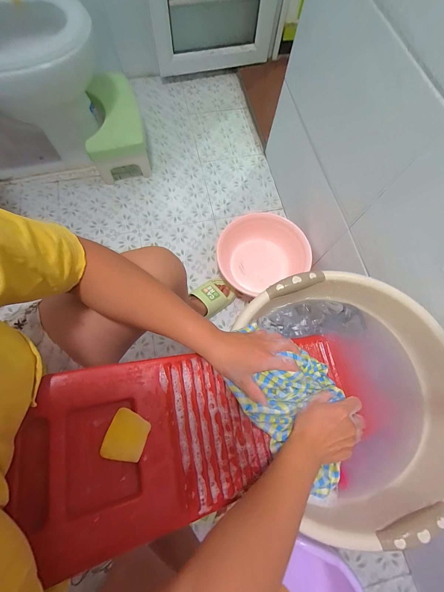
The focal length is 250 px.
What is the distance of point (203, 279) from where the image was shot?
929mm

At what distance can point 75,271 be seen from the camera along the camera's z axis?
299 mm

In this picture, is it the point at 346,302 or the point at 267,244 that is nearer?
the point at 346,302

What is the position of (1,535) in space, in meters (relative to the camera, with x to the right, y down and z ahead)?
(-0.174, 0.188, 0.193)

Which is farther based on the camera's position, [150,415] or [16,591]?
[150,415]

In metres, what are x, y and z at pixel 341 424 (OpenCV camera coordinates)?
(0.171, 0.183, 0.350)

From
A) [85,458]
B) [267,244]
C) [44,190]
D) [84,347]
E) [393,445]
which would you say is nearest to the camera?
[85,458]

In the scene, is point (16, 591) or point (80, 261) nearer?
point (16, 591)

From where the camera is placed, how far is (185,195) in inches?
41.03

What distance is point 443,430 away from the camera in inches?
16.73

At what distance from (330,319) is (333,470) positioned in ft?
0.874

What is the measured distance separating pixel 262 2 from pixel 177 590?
1708 mm

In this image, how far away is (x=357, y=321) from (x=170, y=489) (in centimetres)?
45.0

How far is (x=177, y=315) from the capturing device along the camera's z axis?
340mm

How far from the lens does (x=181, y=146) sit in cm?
115.5

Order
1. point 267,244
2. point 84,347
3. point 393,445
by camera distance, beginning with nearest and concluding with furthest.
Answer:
point 84,347, point 393,445, point 267,244

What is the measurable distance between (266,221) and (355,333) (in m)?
0.518

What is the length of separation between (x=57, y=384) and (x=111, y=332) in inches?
4.52

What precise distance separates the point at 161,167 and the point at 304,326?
101.9 centimetres

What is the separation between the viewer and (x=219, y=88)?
1251 millimetres

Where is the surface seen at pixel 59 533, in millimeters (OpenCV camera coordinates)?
(-163, 239, 247)

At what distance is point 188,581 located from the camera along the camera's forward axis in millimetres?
214

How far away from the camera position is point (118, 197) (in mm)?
1052
